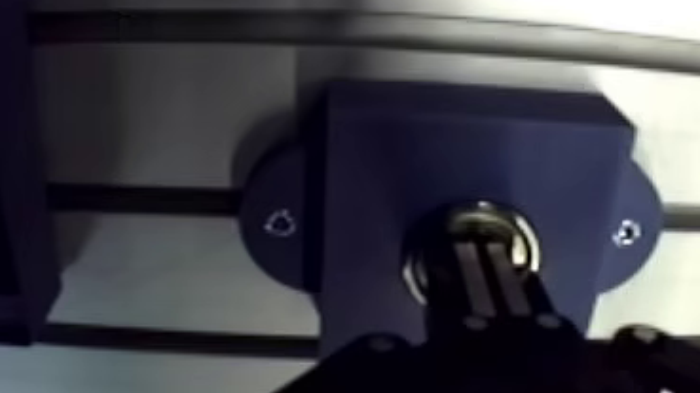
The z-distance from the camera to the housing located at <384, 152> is 6.6 inches.
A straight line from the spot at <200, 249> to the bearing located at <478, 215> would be 3.3 inches long.
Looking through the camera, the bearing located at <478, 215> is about 6.8 inches away.
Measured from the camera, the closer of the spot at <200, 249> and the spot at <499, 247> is the spot at <499, 247>.
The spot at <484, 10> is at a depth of 6.9 inches.
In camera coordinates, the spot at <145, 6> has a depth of 6.9 inches.
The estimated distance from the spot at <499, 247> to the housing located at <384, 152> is 1.4 inches.
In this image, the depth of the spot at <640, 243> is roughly 7.8 inches.
